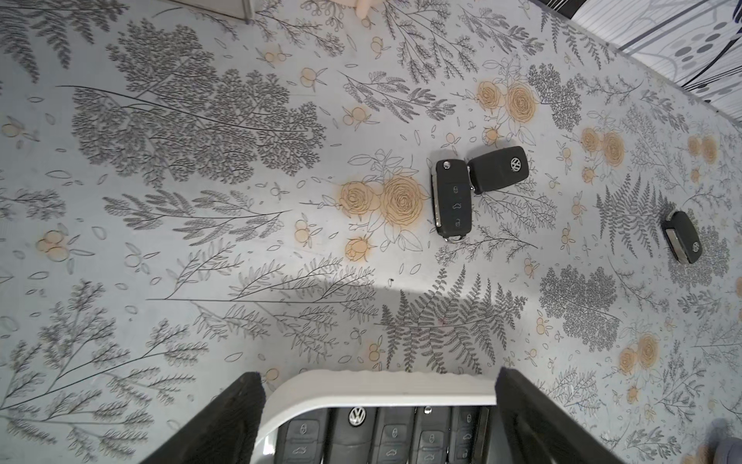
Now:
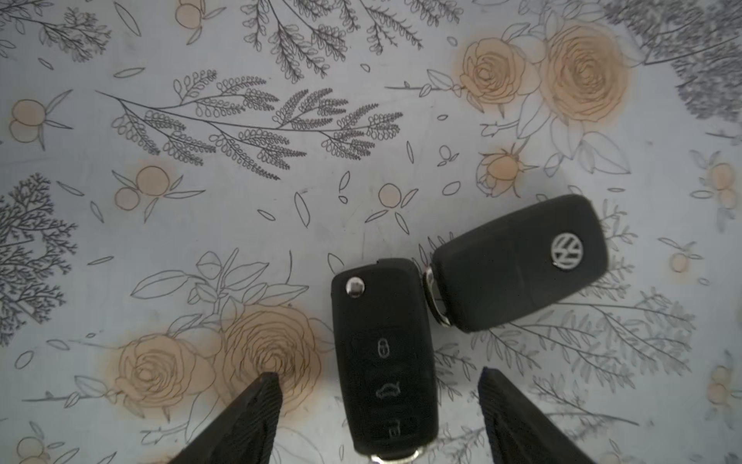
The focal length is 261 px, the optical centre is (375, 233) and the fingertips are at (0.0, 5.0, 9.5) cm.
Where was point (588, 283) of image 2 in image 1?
[522, 182]
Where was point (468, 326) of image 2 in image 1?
[481, 191]
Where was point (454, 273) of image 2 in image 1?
[478, 166]
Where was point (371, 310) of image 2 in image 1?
[452, 174]
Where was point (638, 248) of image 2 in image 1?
[538, 175]
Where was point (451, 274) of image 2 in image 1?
[477, 167]
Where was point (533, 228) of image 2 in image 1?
[505, 154]
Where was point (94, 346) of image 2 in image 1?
[331, 182]
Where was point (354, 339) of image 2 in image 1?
[445, 185]
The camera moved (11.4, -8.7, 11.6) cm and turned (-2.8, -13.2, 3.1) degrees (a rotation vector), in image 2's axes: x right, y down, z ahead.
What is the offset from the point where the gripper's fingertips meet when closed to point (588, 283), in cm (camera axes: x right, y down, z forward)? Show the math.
Match in image 1: (522, 182)
Lens distortion: small, but non-square pixels can throw off triangulation
Estimated depth ≈ 9.4 cm
Right of the camera = (x - centre x) * depth / focal length = (588 - 375) * 9.4 / 261 = 7.7 cm
Down from the camera = (y - centre y) * depth / focal length = (283 - 233) * 9.4 / 261 = 1.8 cm
Offset = (right, down, depth) - fingertips = (7.7, 1.8, 9.4) - (0.0, 5.0, 9.5) = (7.7, -3.2, -0.1) cm
If I closed now, would that point be between the fingertips? no
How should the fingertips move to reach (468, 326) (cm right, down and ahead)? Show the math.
Match in image 1: (481, 191)
Lens distortion: small, but non-square pixels can throw off triangulation
Estimated depth ≈ 9.3 cm
Right of the camera ≈ 3.3 cm
Down from the camera ≈ 3.1 cm
Offset = (right, down, depth) - fingertips = (3.3, 3.1, 9.3) - (0.0, 5.0, 9.5) = (3.3, -1.9, -0.2) cm
If I closed now, would that point be between the fingertips? no
